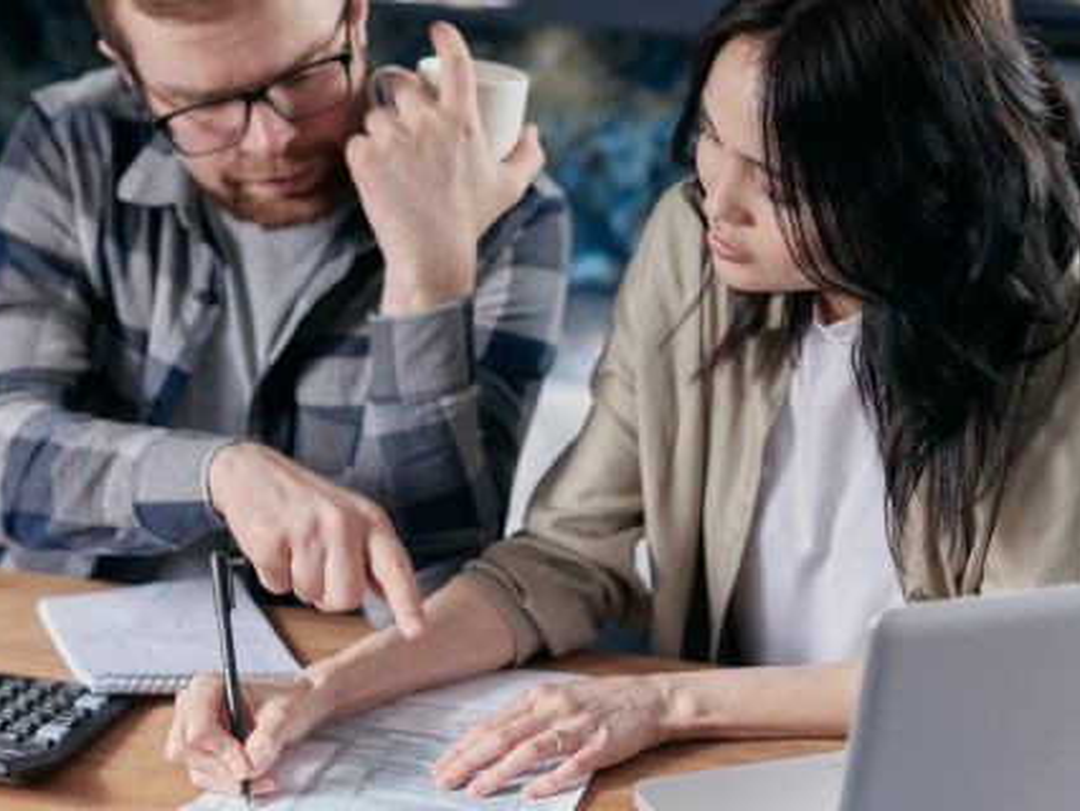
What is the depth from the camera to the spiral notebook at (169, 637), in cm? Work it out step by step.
Opposite edges: (57, 653), (276, 627)
Actual size across the line of sight ≈ 17.7 cm
Size in pixels = √((276 − 57)² + (653 − 627)²) = 221 px
Focal length ≈ 1960 px
Depth = focal length × actual size ÷ size in pixels = 1960 × 17.7 ÷ 221 = 157.0 cm
